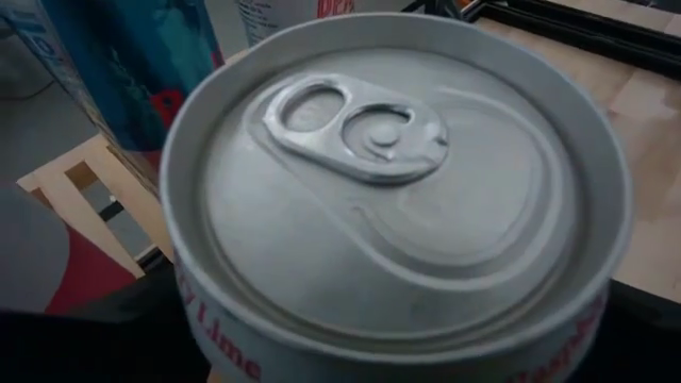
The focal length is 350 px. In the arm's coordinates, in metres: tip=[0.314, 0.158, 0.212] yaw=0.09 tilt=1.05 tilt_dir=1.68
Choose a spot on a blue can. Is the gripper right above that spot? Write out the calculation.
Blue can: pixel (129, 51)
Where the gripper would land: (374, 254)
Error right in the picture ≈ -0.067 m
Error up in the picture ≈ 0.034 m
Picture right, in the arm's axes = (cos(yaw), sin(yaw)) = (cos(0.09), sin(0.09)) = (0.996, 0.090)
Picture up, in the arm's axes = (-sin(yaw), cos(yaw)) = (-0.090, 0.996)
Move = error right × picture right + error up × picture up = -0.067 × (0.996, 0.090) + 0.034 × (-0.090, 0.996) = (-0.070, 0.028) m
Target = tip + move = (0.314, 0.158) + (-0.070, 0.028) = (0.244, 0.186) m
Distance to move = √((-0.070)² + 0.028²) = 0.075 m
Lined up (within 0.02 m)? 0.075 ≥ 0.02, so no
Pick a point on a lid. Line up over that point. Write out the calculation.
Lid: pixel (391, 212)
Where the gripper would land: (374, 254)
Error right in the picture ≈ 0.001 m
Error up in the picture ≈ -0.015 m (as if seen from straight overhead; perspective puts the point's pixel above the landing spot)
Picture right, in the arm's axes = (cos(yaw), sin(yaw)) = (cos(0.09), sin(0.09)) = (0.996, 0.090)
Picture up, in the arm's axes = (-sin(yaw), cos(yaw)) = (-0.090, 0.996)
Move = error right × picture right + error up × picture up = 0.001 × (0.996, 0.090) + (-0.015) × (-0.090, 0.996) = (0.002, -0.015) m
Target = tip + move = (0.314, 0.158) + (0.002, -0.015) = (0.316, 0.143) m
Distance to move = √(0.002² + (-0.015)²) = 0.015 m
Lined up already (within 0.02 m)? 0.015 < 0.02, so yes
